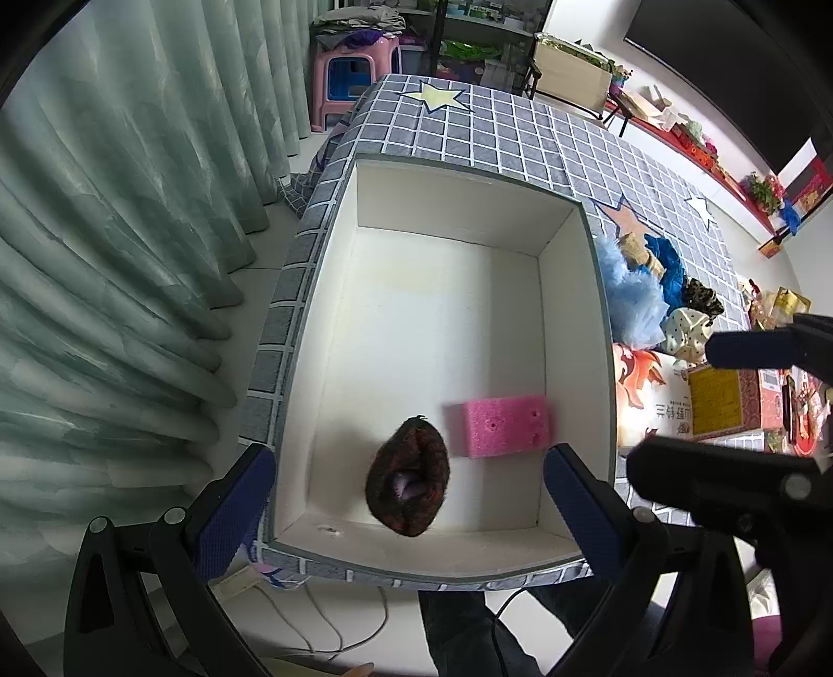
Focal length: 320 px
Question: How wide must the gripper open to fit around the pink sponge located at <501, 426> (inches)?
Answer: 2 inches

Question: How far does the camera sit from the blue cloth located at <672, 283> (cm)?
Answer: 29 centimeters

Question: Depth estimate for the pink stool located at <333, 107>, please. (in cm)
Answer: 101 centimeters

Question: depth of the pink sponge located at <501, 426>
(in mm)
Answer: 240 millimeters

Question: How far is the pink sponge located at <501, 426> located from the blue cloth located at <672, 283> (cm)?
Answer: 29 centimeters

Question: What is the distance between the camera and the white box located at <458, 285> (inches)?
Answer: 12 inches

